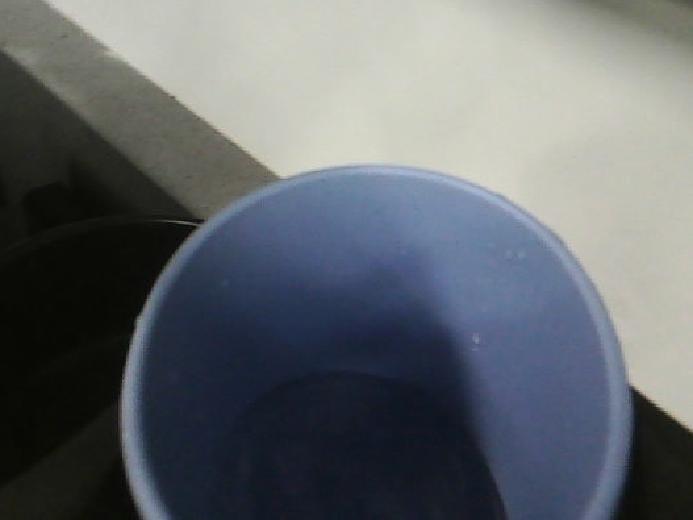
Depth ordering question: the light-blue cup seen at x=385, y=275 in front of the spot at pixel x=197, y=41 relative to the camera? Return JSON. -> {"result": true}
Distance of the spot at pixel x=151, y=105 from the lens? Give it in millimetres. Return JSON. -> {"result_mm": 652}
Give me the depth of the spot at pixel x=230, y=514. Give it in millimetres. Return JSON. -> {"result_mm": 129}
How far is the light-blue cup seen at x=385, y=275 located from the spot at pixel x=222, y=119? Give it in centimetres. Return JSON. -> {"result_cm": 51.8}
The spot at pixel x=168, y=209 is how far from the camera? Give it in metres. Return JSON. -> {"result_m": 0.545}
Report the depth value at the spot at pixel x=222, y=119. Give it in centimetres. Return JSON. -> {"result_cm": 61.8}
